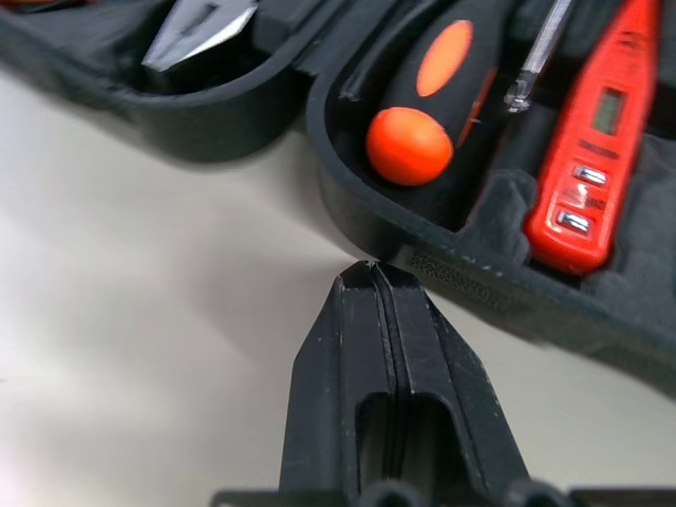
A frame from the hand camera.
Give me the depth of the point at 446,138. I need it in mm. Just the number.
99
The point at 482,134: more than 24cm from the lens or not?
No.
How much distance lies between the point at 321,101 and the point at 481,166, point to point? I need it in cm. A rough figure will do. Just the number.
5
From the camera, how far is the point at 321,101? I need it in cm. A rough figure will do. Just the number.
9
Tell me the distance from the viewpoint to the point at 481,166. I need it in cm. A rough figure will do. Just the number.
11
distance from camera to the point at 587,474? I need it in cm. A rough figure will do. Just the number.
9
